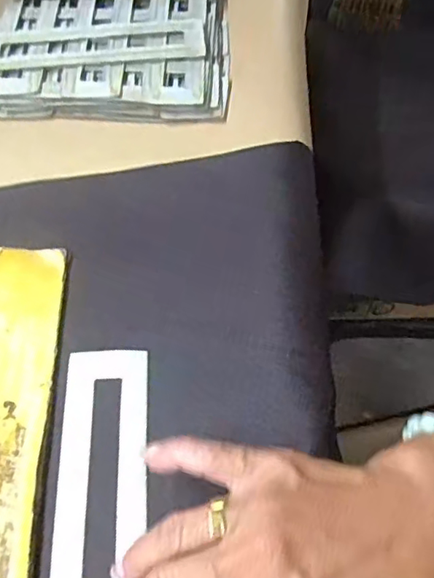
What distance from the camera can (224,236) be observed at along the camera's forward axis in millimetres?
345

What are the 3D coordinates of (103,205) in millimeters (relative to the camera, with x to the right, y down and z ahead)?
(-71, -52, 352)

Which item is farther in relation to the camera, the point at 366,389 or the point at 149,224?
the point at 366,389

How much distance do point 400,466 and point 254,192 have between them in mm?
193

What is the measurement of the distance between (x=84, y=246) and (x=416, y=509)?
0.219 m

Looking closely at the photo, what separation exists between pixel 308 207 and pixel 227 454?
18.6 centimetres

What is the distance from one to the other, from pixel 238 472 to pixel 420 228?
0.466 meters

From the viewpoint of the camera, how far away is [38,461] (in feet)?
0.875

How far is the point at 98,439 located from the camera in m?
0.279

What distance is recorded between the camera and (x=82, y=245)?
0.332 metres

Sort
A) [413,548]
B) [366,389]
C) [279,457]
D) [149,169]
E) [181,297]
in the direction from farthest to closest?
[366,389], [149,169], [181,297], [279,457], [413,548]

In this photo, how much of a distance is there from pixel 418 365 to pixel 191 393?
0.945 meters

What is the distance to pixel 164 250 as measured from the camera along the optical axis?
13.21 inches

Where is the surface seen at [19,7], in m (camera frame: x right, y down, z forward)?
(-0.149, -0.211, 0.426)

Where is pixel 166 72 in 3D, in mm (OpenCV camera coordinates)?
(-35, -148, 391)

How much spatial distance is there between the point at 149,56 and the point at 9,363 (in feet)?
0.765

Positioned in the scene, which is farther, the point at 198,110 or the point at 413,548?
the point at 198,110

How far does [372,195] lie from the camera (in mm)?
604

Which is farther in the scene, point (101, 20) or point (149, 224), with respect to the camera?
point (101, 20)

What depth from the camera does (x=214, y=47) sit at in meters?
0.413

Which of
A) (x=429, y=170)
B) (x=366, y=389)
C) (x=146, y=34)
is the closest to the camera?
(x=146, y=34)

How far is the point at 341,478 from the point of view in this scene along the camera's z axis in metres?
0.229

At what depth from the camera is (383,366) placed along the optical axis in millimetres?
1155
